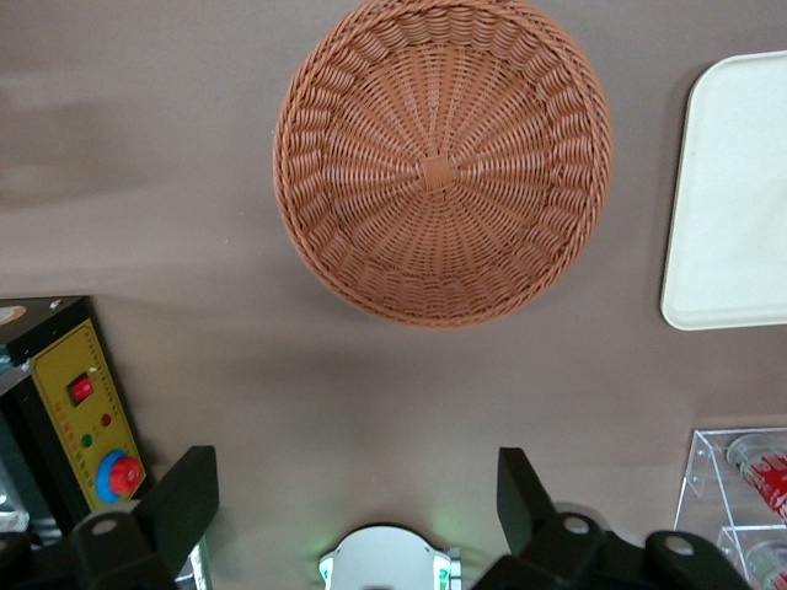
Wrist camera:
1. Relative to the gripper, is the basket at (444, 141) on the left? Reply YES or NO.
NO
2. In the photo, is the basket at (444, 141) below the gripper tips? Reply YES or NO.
NO
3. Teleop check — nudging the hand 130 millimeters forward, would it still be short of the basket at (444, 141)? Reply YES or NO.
YES
